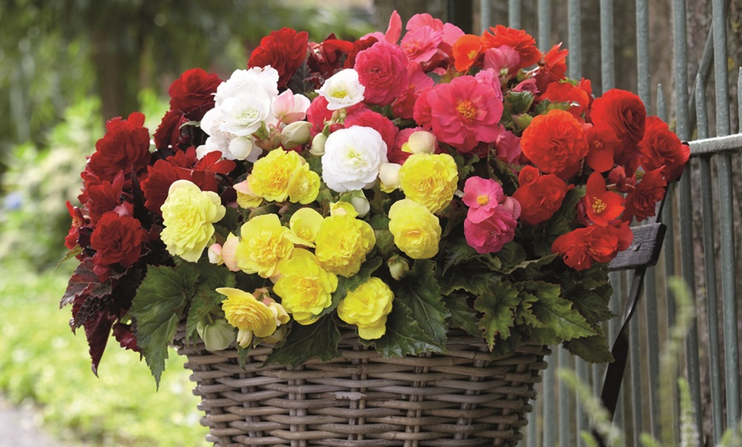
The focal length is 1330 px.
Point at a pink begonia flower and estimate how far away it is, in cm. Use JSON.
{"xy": [464, 113], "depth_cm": 128.1}
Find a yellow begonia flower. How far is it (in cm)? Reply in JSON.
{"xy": [189, 219], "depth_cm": 127.9}
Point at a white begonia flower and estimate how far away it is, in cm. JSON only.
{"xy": [353, 159], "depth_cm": 126.7}
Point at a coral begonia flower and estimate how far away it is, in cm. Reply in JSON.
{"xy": [601, 201], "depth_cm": 128.4}
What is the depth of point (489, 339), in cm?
125.7
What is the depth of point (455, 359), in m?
1.307
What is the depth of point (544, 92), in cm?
140.7
